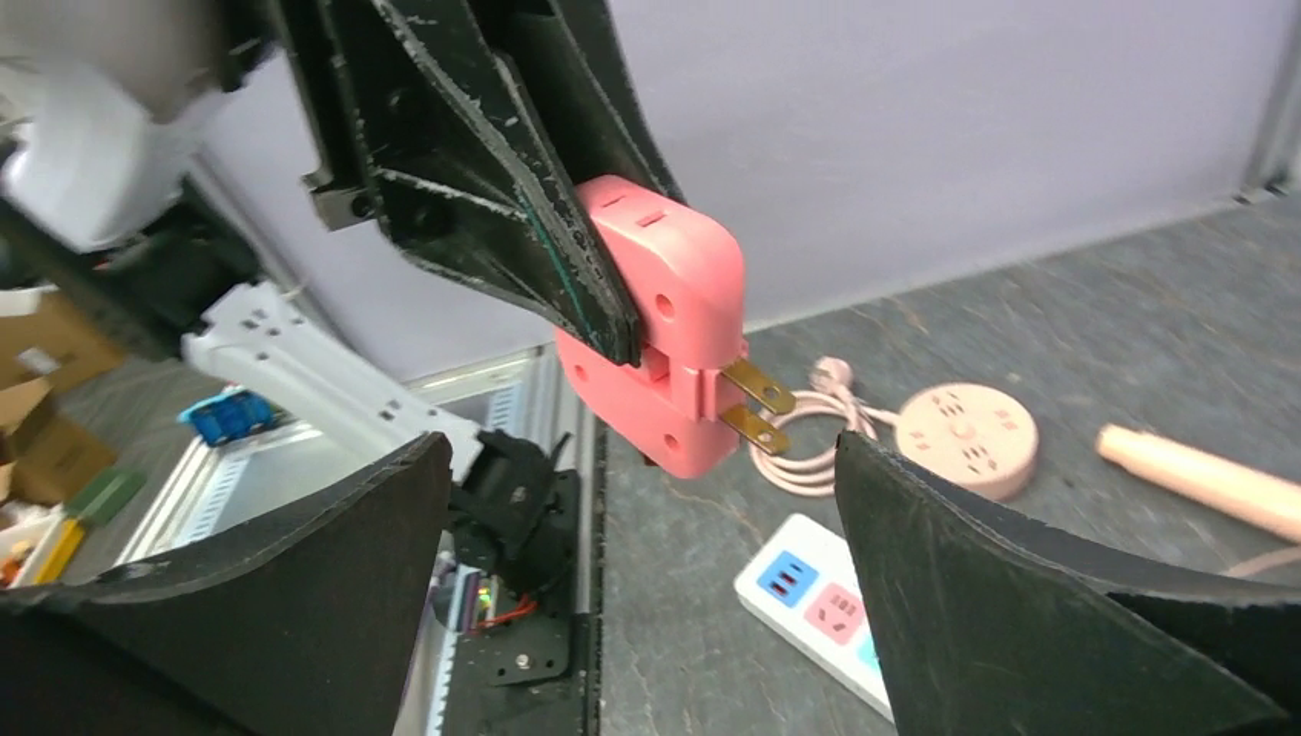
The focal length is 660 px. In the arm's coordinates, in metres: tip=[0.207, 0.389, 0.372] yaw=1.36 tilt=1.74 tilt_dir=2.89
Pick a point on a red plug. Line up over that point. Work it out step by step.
Red plug: pixel (671, 402)
Where the gripper would land: below the image
Error right in the image ≈ 0.009 m
Error up in the image ≈ 0.005 m
Image right, in the arm's axes = (cos(yaw), sin(yaw)) = (cos(1.36), sin(1.36)) = (0.209, 0.978)
Image up, in the arm's axes = (-sin(yaw), cos(yaw)) = (-0.978, 0.209)
Move = error right × image right + error up × image up = 0.009 × (0.209, 0.978) + 0.005 × (-0.978, 0.209) = (-0.003, 0.010) m
New position = tip + move = (0.207, 0.389) + (-0.003, 0.010) = (0.204, 0.399) m
Length of the move = √((-0.003)² + 0.010²) = 0.010 m
Already lined up (within 0.02 m)? 0.010 < 0.02, so yes
